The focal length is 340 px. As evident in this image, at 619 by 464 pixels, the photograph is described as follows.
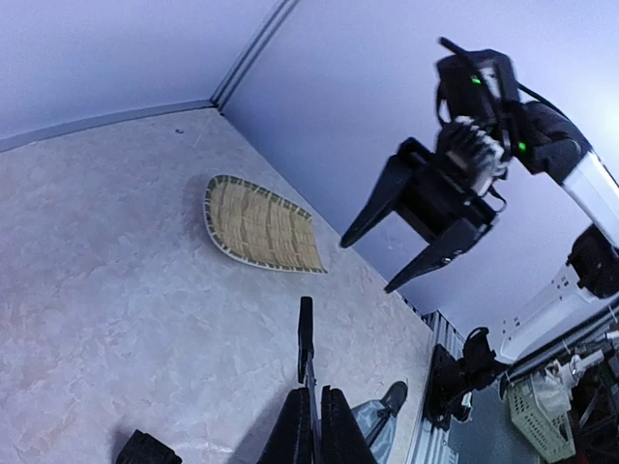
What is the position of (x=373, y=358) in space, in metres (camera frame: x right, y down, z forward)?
(0.103, 0.206, 0.531)

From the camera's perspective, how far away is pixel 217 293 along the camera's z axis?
0.42 metres

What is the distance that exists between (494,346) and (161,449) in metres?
0.51

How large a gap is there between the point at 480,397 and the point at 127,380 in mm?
719

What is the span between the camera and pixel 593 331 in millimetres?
601

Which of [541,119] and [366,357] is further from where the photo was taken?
[366,357]

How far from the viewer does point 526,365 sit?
0.71 metres

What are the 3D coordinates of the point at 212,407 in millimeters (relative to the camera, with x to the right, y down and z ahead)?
(-104, 185, 320)

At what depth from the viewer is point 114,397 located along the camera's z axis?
26.0 centimetres

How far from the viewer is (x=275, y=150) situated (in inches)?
30.93

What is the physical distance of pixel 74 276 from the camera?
0.999 ft

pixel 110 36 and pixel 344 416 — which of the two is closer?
pixel 344 416

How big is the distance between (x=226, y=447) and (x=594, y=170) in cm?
47.8

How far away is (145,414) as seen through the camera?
0.885ft

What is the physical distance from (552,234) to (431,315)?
34.5cm

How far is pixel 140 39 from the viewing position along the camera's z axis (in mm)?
426

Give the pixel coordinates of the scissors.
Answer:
(306,339)

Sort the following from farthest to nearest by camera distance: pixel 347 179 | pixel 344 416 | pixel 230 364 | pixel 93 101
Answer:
pixel 347 179 → pixel 93 101 → pixel 230 364 → pixel 344 416
